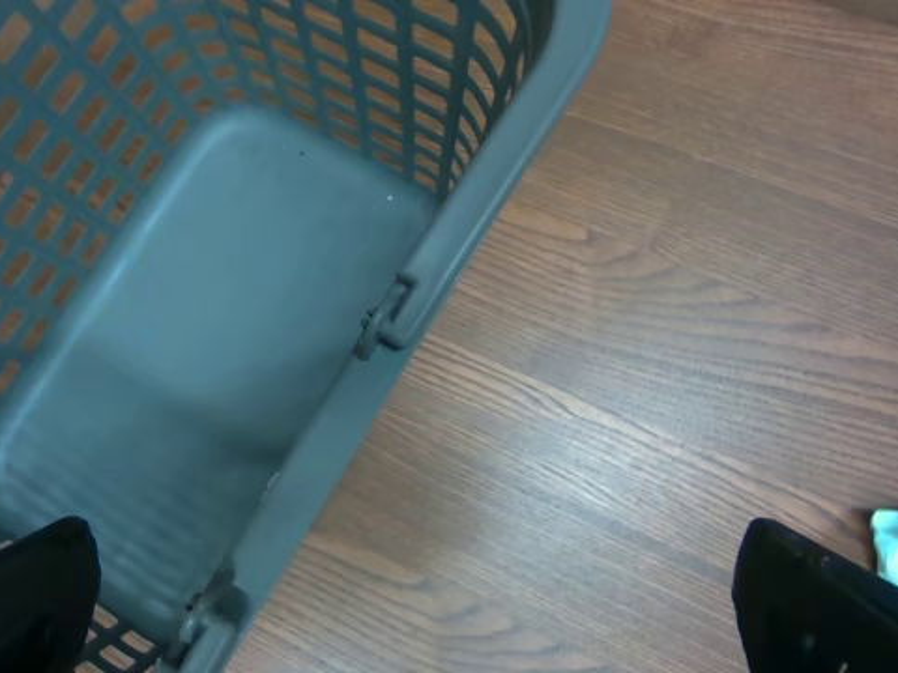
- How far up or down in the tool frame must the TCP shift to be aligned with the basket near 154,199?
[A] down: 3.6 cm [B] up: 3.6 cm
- A
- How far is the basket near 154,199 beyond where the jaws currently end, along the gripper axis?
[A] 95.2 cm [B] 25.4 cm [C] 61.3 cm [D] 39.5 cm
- D
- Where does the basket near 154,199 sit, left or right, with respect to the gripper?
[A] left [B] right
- A
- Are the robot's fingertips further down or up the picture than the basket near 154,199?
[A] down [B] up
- A
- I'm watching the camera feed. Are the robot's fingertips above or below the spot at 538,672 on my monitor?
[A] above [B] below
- A
